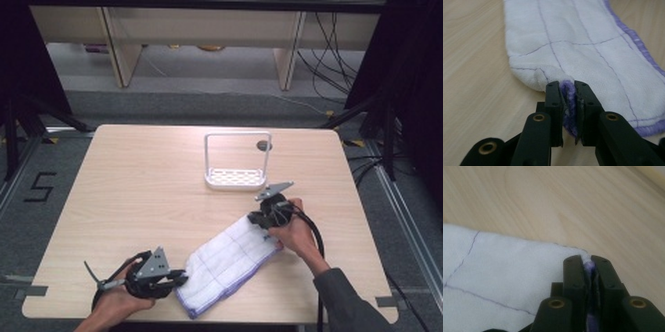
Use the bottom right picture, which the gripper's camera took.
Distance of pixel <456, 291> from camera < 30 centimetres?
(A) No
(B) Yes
B

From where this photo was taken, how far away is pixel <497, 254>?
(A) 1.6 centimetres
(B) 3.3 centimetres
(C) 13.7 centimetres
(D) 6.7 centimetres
C

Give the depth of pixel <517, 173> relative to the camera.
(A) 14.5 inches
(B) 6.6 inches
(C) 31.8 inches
B

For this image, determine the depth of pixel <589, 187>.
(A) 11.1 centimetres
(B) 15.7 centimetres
B

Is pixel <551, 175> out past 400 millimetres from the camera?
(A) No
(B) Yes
A

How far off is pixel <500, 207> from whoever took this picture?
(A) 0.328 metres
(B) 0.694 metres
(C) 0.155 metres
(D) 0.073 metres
C

